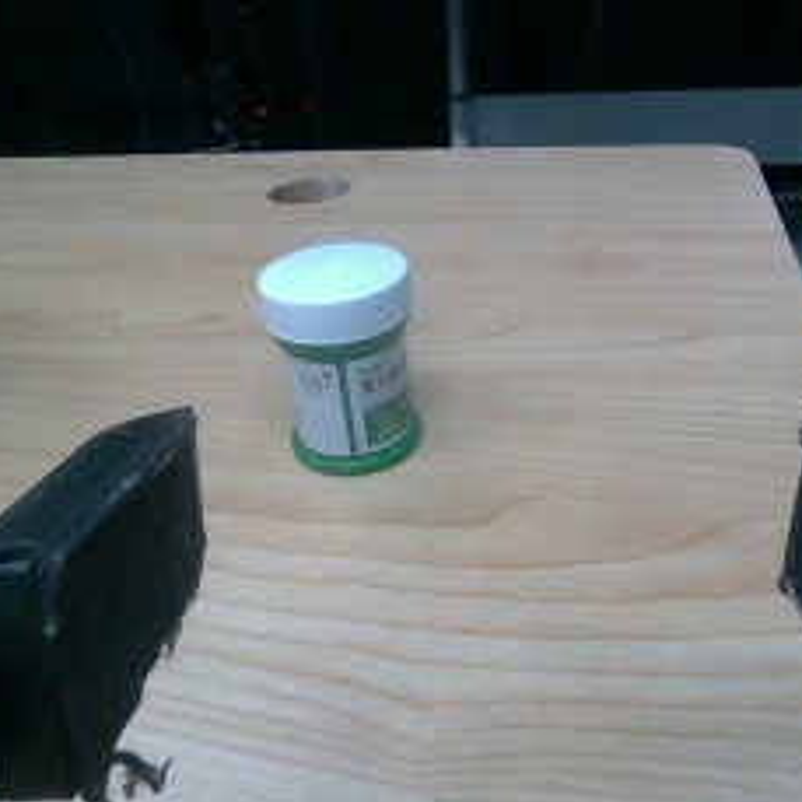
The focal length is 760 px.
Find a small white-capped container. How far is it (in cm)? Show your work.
Pixel: (334, 288)
Endpoints: (330, 247), (358, 473)
Size in the image = sqrt((358 - 330)^2 + (473 - 247)^2) = 228 px
Actual size: about 6.3 cm
Depth = focal length * actual size / size in the image = 760 * 6.3 / 228 = 21.0 cm
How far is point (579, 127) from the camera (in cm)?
143.7
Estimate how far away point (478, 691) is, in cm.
15.4
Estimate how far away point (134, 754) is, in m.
0.148
